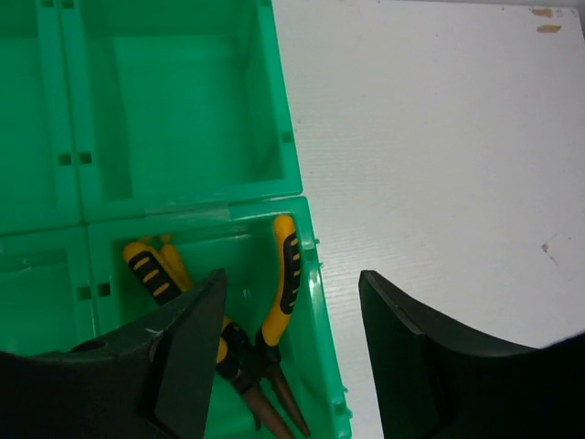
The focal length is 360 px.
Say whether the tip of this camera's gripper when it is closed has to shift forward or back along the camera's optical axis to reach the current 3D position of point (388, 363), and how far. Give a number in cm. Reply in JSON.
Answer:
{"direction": "back", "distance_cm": 4.4}

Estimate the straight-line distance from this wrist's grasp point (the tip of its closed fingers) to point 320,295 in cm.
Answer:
6.7

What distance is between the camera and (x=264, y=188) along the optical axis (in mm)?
209

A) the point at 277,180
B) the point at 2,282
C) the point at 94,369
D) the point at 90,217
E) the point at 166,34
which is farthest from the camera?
the point at 166,34

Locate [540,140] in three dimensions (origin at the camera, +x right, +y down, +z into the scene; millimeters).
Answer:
(251, -84, 365)

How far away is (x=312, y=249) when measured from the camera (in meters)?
0.209

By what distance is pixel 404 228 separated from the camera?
317mm

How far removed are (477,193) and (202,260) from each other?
258mm

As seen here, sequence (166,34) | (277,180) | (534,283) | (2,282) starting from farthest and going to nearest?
(534,283) > (166,34) > (2,282) > (277,180)

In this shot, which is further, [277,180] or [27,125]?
[27,125]

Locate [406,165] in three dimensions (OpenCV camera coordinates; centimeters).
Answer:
(10.0, -5.2, 32.7)

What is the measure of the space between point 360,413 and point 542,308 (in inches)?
7.93

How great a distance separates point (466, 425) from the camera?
0.062 metres

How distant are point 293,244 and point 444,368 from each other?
142 millimetres

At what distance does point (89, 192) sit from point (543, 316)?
38.6 centimetres

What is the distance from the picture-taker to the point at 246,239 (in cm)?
27.0

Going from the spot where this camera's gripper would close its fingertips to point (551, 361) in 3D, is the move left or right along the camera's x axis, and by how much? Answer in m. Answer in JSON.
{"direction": "right", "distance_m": 0.032}

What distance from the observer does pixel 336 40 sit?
0.328 metres

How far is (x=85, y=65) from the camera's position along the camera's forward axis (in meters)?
0.193

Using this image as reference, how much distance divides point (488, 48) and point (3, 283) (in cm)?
47.0

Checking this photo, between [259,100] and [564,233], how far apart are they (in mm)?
325

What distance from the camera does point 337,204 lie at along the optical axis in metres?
0.306

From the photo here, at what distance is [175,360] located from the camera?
0.088m

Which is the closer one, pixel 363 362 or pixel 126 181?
pixel 126 181

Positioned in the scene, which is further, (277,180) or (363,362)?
(363,362)

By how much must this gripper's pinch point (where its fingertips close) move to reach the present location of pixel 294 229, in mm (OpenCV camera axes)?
(1, -19, 59)

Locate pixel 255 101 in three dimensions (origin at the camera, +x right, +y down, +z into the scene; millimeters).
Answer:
(-31, -88, 264)
